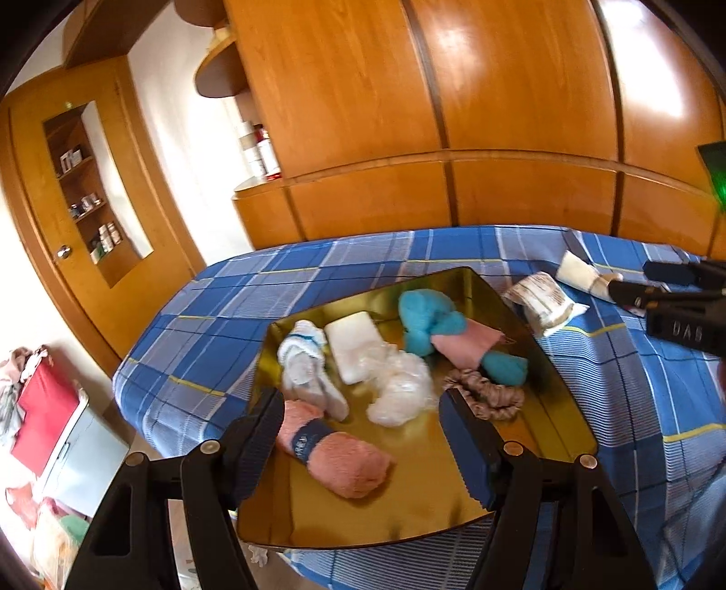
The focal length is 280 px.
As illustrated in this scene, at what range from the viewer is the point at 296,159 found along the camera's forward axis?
0.55 metres

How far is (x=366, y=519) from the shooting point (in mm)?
184

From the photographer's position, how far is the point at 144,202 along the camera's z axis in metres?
1.21

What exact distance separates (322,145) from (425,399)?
1.750ft

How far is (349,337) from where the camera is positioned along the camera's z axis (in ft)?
1.05

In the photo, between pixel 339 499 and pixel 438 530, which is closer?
pixel 438 530

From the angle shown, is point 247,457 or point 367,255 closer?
point 247,457

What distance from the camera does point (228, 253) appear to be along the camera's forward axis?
1576 mm

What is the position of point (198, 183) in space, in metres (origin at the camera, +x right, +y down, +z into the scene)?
(-0.925, -0.759, 1.264)

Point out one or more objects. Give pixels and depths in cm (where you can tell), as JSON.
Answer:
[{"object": "white block", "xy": [354, 344], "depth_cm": 30.8}, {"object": "white fluffy wad", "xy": [399, 390], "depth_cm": 22.2}, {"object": "wooden door", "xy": [81, 218]}, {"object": "gold tray", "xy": [426, 508], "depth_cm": 18.0}, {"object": "pink rolled towel", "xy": [336, 454], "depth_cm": 20.0}, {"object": "scrunchie", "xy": [490, 395], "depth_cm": 21.1}]

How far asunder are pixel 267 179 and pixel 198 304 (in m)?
0.38

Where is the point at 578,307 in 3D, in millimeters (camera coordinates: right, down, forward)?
(257, -10, 256)

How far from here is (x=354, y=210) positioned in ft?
1.96

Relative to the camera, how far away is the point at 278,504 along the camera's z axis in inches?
8.10

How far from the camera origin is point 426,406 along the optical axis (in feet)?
0.80

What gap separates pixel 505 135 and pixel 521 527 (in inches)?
21.89

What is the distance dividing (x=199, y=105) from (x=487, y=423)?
162.1cm

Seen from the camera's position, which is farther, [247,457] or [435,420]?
[435,420]
